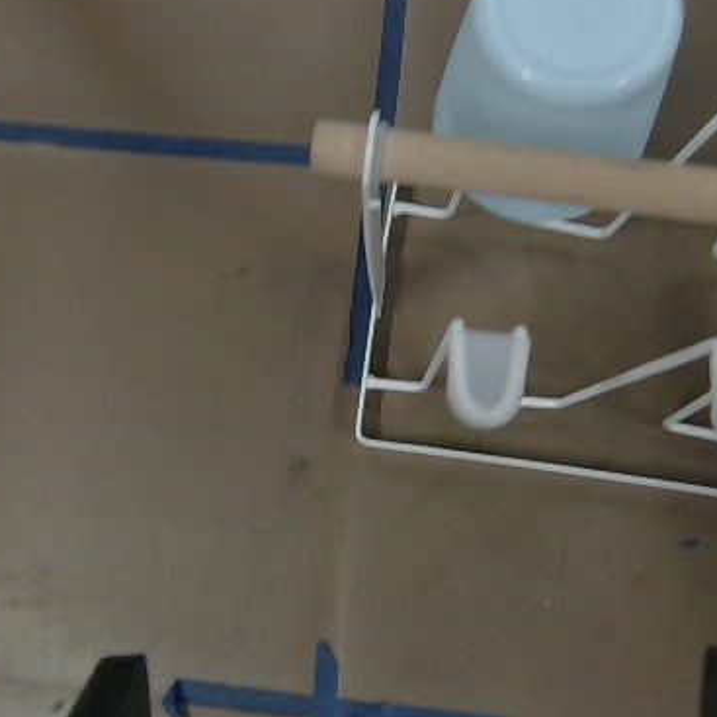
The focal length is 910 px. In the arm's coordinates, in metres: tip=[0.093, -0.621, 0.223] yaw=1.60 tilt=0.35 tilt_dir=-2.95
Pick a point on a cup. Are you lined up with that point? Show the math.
Cup: at (569, 34)
Where the gripper would land: (420, 607)
Gap right in the picture ≈ 0.046 m
Gap up in the picture ≈ 0.155 m
Picture right, in the arm's axes = (cos(yaw), sin(yaw)) = (cos(1.60), sin(1.60)) = (-0.029, 1.000)
Picture up, in the arm's axes = (-sin(yaw), cos(yaw)) = (-1.000, -0.029)
Move = gap right * picture right + gap up * picture up = 0.046 * (-0.029, 1.000) + 0.155 * (-1.000, -0.029) = (-0.156, 0.042) m
Target = tip + move = (0.093, -0.621) + (-0.156, 0.042) = (-0.063, -0.579) m
Length of the move = sqrt((-0.156)^2 + 0.042^2) = 0.162 m
Lined up (within 0.02 m)? 0.162 >= 0.02, so no
